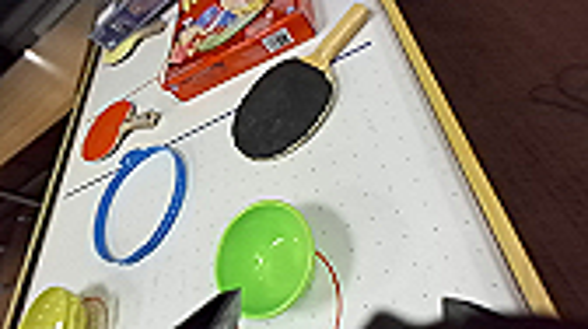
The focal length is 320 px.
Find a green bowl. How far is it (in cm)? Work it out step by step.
Pixel: (260, 257)
Opposite edges: (231, 224), (300, 293)
Apparent size = √((300 − 231)² + (293 − 224)²) = 98 px
Real size ≈ 9.9 cm
Depth = focal length × real size / apparent size = 320 × 9.9 / 98 = 32.3 cm
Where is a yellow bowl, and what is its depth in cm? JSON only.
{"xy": [54, 313], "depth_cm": 46.1}
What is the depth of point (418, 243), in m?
0.28
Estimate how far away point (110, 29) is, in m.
0.84
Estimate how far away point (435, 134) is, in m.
0.31
